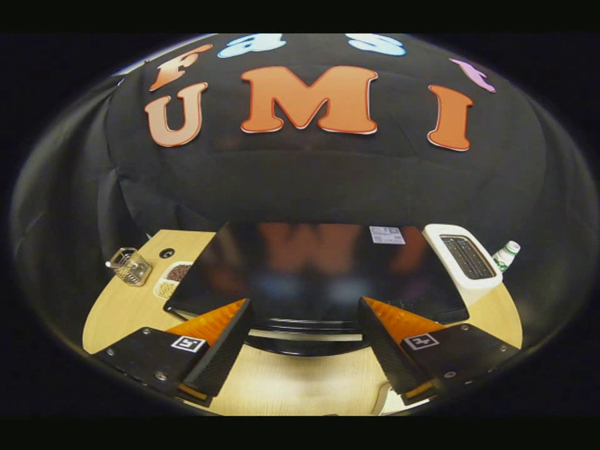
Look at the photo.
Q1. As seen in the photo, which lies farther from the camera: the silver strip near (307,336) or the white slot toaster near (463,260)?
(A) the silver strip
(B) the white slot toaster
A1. B

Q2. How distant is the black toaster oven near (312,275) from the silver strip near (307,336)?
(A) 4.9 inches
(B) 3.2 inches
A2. B

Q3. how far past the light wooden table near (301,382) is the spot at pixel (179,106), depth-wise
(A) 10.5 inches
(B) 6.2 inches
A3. A

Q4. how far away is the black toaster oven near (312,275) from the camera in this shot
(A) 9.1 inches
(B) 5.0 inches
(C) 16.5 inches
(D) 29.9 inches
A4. A

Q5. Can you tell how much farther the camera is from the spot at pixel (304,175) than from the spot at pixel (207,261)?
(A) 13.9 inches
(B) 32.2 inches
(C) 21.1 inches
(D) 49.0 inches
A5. A

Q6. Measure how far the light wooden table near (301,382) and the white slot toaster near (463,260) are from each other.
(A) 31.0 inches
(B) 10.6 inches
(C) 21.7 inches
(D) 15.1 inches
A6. D

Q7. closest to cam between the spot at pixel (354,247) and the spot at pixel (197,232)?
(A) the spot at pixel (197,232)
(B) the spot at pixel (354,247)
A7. B

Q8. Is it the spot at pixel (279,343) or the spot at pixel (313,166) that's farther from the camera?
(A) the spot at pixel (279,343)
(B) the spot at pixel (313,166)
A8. B

